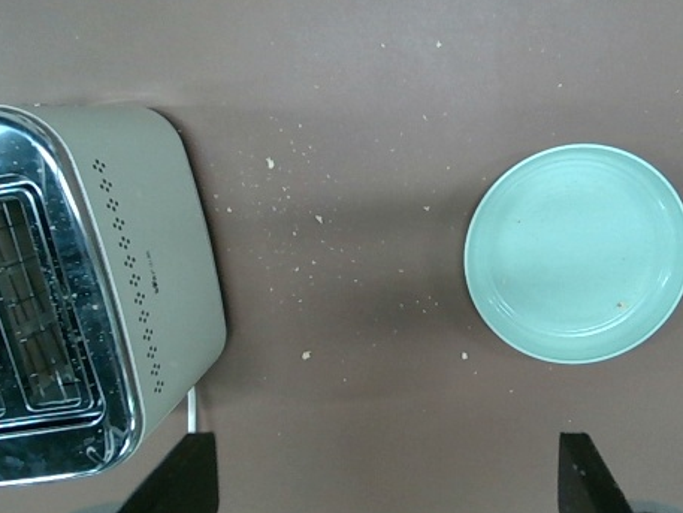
the plate at pixel x=579, y=247 side relative to gripper (left/right) - Right
fingers to the toaster forward along the gripper's axis - 7.7 inches
EE vertical move in image to aim at the plate at pixel x=579, y=247 - Up
lateral move to align with the toaster - Left: 8.0 inches
the plate at pixel x=579, y=247 distance from viewpoint - 20.6 inches
